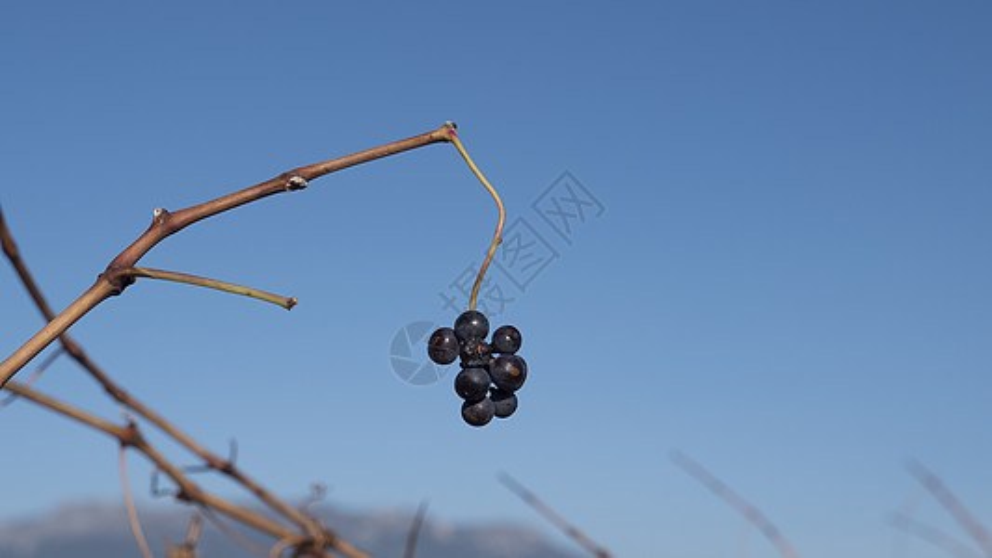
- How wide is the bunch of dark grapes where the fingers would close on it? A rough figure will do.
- About 3 cm
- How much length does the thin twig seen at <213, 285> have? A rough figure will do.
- About 5 cm
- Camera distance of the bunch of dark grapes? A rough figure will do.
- About 64 cm
